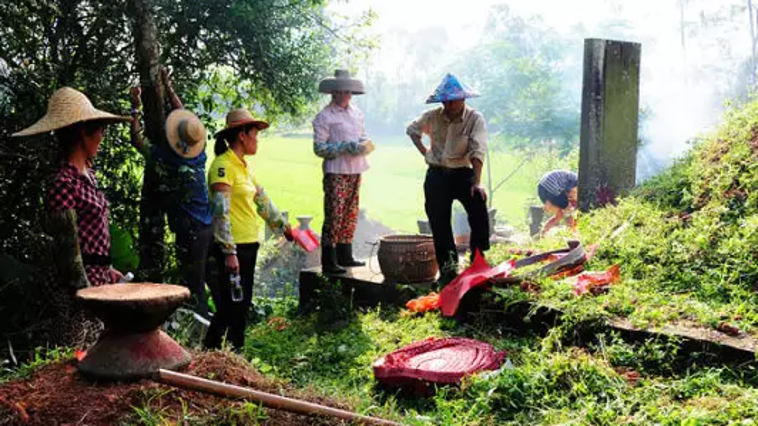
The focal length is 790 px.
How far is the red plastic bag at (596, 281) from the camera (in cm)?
642.2
